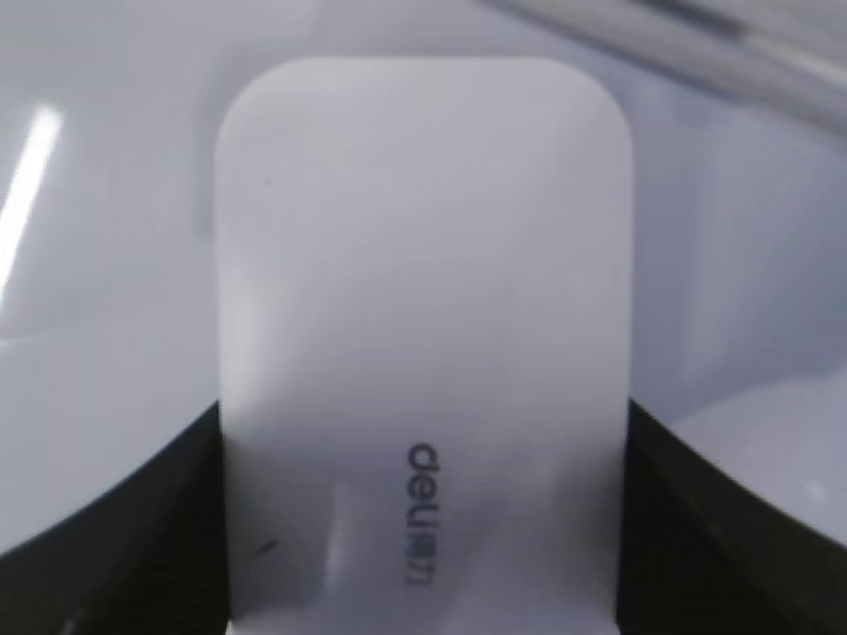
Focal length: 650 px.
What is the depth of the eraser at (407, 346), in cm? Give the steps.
Physical size ≈ 6.0 cm
Edges: (220, 346), (629, 346)
Size in the image = 629 − 220 = 409 px
Depth = focal length × physical size ÷ size in the image = 650 × 6.0 ÷ 409 = 9.5 cm
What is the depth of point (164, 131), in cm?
11.8
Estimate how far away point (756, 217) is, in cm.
11.6
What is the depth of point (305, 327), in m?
0.094
